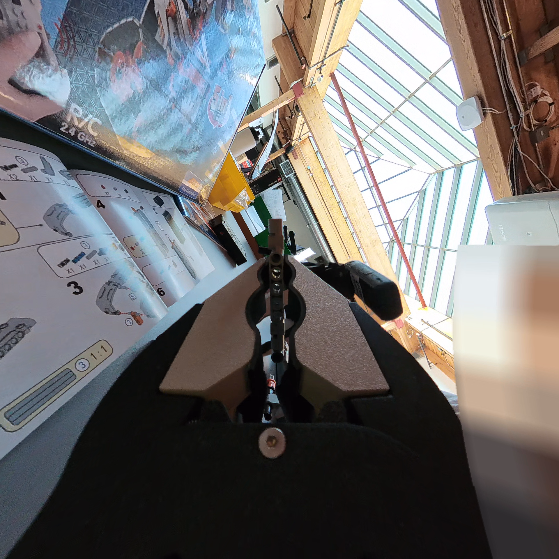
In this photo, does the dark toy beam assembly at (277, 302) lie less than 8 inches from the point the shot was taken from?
yes
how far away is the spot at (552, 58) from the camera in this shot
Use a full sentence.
The spot at (552, 58) lies at roughly 75.9 inches from the camera.
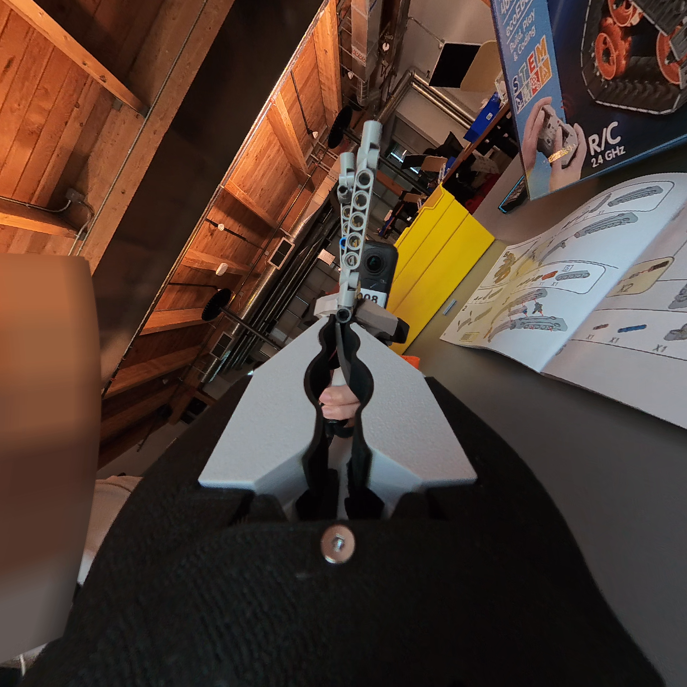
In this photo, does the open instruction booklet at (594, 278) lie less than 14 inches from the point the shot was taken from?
yes
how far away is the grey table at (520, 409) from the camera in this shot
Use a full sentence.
The grey table at (520, 409) lies at roughly 6.2 inches from the camera.
